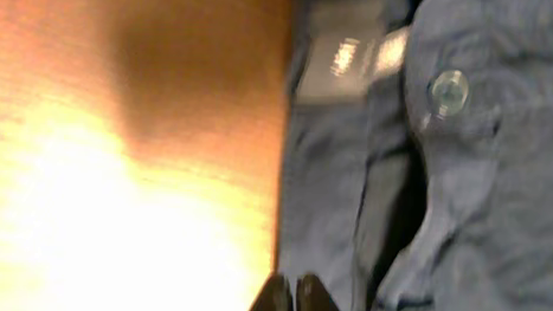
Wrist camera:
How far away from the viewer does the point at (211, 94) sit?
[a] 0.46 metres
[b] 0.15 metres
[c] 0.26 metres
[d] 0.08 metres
b
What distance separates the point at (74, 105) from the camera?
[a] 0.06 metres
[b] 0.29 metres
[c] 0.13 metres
c
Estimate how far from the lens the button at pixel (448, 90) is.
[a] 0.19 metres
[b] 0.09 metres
a
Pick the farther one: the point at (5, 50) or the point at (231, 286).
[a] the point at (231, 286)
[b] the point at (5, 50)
a
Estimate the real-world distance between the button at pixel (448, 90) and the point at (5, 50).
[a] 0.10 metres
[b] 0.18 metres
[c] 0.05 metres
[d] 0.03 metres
b
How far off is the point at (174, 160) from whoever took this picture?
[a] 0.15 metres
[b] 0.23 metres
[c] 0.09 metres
a
